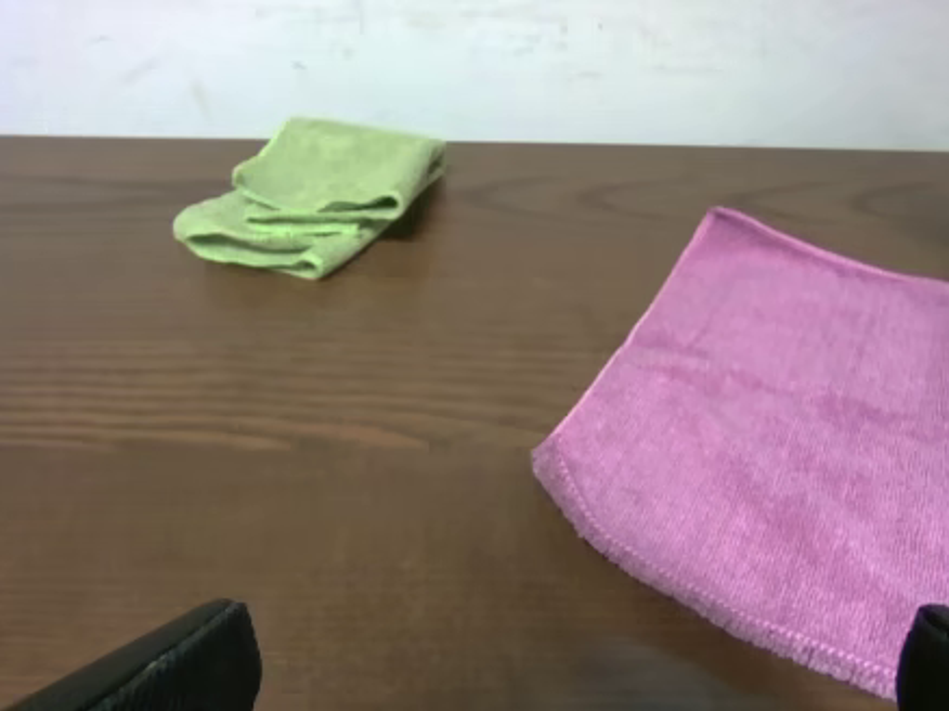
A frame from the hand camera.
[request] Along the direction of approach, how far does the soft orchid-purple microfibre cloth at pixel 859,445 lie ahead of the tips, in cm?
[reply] Something like 22.2cm.
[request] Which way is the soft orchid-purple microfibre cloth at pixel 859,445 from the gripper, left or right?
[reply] It's right for the soft orchid-purple microfibre cloth at pixel 859,445.
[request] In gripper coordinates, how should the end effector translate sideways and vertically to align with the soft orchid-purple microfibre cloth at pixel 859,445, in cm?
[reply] The sideways and vertical offset from the gripper's axis to the soft orchid-purple microfibre cloth at pixel 859,445 is 13.8cm to the right and 10.0cm down.
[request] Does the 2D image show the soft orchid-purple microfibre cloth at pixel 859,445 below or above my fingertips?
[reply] The soft orchid-purple microfibre cloth at pixel 859,445 appears above the fingertips in the 2D image.
